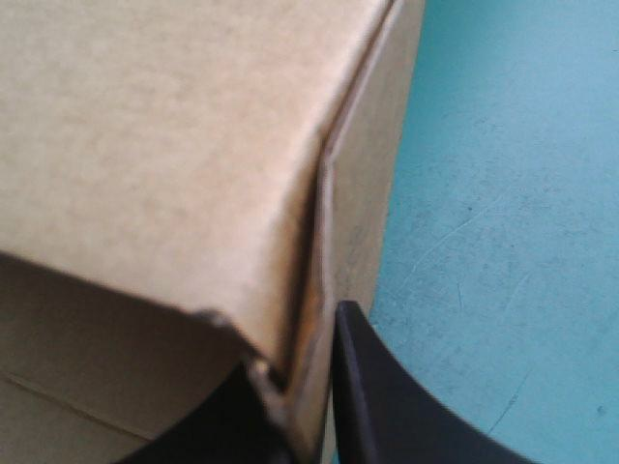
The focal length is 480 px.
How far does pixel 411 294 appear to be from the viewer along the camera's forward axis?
9.70 inches

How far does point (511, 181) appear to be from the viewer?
28.6 centimetres

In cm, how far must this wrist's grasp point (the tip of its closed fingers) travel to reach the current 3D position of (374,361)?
3.5

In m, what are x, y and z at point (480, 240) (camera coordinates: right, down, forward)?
(0.094, 0.017, 0.264)

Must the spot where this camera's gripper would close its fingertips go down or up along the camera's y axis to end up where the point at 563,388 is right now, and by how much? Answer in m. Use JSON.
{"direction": "down", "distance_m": 0.048}

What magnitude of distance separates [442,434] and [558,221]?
23.7 cm

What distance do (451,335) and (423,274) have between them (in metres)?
0.04

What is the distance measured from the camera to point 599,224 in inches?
10.50

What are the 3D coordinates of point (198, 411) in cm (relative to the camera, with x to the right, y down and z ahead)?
(-1.7, 3.1, 7.4)

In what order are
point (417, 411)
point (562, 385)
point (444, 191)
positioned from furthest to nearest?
point (444, 191), point (562, 385), point (417, 411)

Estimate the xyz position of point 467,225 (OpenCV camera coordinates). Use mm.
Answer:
(89, 9, 270)

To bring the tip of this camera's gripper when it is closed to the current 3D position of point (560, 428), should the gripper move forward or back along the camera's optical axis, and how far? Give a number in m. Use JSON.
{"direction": "forward", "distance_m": 0.085}

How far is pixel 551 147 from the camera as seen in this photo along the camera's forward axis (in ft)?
0.99

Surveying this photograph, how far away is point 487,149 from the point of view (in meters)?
0.30

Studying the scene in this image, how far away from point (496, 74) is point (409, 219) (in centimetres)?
14.4

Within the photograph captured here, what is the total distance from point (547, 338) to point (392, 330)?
0.07 meters

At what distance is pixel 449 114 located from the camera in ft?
1.05

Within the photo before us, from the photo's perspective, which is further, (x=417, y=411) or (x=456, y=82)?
(x=456, y=82)

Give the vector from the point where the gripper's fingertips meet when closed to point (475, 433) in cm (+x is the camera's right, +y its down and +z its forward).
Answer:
(2.2, -0.1, -5.6)

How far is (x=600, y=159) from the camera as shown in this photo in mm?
293

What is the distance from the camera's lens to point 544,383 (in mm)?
219

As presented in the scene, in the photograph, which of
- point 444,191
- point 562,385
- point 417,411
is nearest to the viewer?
point 417,411

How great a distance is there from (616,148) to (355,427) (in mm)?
301

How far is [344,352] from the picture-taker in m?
0.09

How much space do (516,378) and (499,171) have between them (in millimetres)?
124

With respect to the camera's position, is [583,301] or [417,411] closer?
[417,411]

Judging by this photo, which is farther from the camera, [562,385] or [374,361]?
[562,385]
